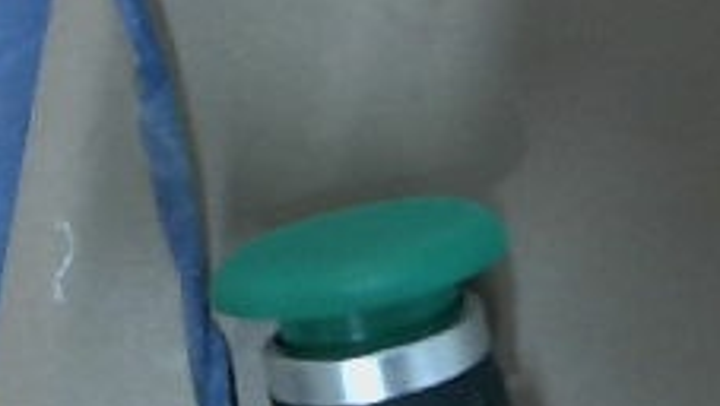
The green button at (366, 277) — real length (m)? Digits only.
0.035

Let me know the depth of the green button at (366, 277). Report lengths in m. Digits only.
0.175

